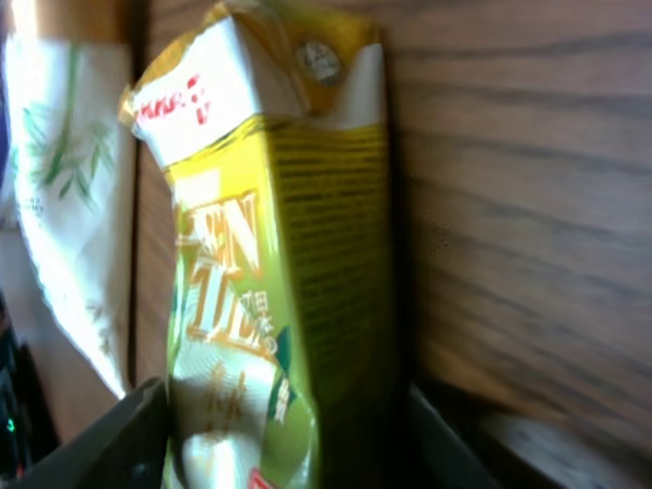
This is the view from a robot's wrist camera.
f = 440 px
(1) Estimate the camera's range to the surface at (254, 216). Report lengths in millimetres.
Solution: The depth is 73 mm.
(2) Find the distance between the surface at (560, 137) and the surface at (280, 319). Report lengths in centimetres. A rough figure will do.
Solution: About 5 cm apart.
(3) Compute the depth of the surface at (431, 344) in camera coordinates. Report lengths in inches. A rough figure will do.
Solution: Approximately 4 in.
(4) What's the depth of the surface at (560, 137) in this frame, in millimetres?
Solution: Approximately 71 mm.
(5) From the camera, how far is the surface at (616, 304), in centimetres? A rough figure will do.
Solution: The depth is 7 cm.
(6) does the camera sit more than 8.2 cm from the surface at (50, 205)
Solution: Yep
